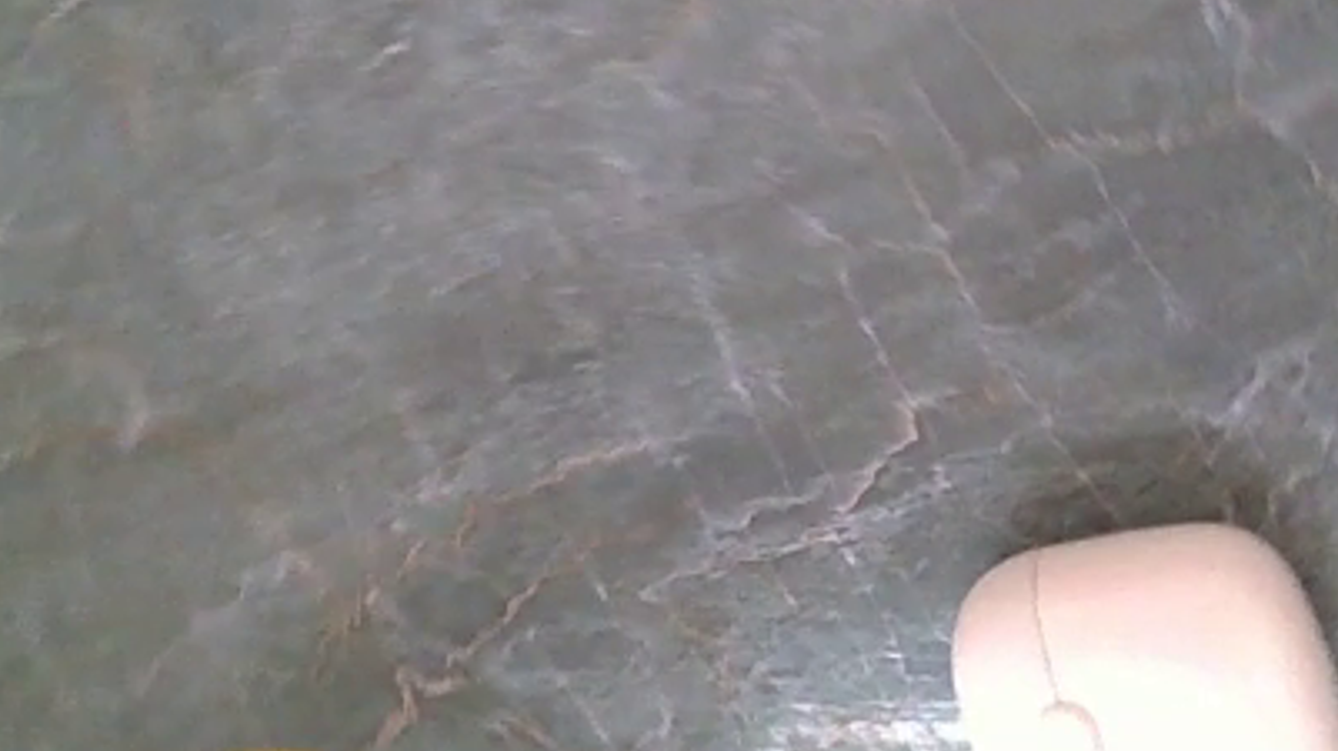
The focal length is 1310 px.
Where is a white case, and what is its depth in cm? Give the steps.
Pixel: (1152, 702)
Edge pixels: (968, 740), (1337, 678)
Apparent size = sqrt((1337 - 968)^2 + (740 - 678)^2) = 374 px
True size: about 4.5 cm
Depth = focal length * true size / apparent size = 1310 * 4.5 / 374 = 15.8 cm
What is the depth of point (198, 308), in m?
0.21
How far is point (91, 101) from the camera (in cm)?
21.1
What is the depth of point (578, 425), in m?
0.20
